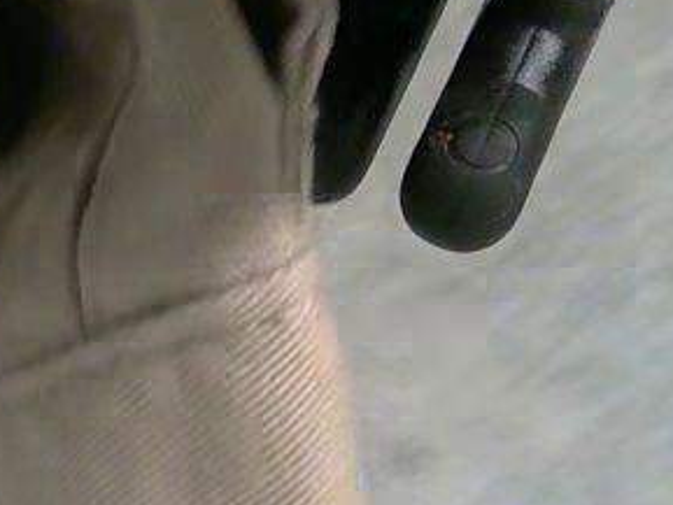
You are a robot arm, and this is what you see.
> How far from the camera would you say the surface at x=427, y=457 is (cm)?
65.6
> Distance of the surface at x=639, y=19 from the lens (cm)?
61.6
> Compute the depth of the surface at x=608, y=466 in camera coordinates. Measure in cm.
62.9
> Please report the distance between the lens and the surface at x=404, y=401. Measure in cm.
66.0
